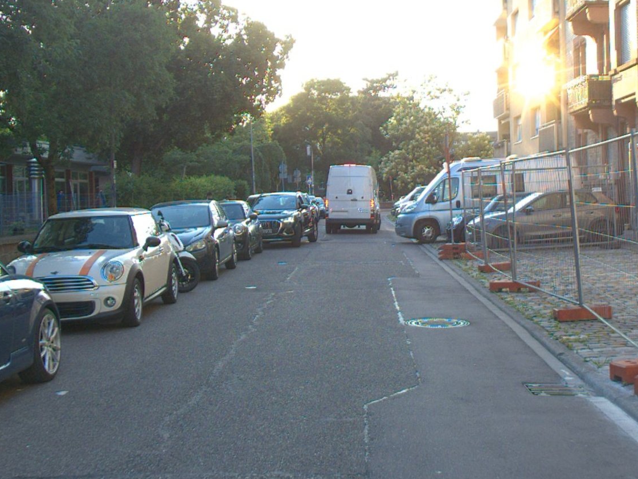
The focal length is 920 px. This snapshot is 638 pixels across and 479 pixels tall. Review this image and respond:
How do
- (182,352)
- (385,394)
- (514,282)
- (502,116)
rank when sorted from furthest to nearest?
(502,116) > (514,282) > (182,352) > (385,394)

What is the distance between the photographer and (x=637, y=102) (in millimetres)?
26388

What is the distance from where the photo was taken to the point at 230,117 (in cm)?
4011

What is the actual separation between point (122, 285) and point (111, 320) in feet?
1.44

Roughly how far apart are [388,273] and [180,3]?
26455mm

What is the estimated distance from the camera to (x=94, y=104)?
2382 centimetres

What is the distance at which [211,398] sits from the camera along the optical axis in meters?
7.30

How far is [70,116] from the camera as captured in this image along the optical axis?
2339cm

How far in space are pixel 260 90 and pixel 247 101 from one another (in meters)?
3.56

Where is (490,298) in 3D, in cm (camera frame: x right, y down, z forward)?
(262, 86, 1392)

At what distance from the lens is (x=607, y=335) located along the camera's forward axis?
985 centimetres

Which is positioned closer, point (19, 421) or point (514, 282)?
point (19, 421)

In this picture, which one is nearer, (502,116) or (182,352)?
(182,352)

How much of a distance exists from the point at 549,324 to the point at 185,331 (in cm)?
430

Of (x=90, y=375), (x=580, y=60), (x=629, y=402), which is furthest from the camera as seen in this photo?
(x=580, y=60)

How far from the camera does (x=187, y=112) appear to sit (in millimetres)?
39458

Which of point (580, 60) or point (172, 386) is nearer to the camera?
point (172, 386)

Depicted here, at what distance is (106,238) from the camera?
14008 mm

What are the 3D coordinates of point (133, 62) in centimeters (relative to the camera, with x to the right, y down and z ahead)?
(-535, -489, 2695)

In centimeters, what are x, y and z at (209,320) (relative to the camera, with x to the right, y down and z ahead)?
(-139, 99, 1201)

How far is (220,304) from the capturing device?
13.9 metres

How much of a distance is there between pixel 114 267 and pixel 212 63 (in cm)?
2752

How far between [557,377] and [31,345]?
452 cm
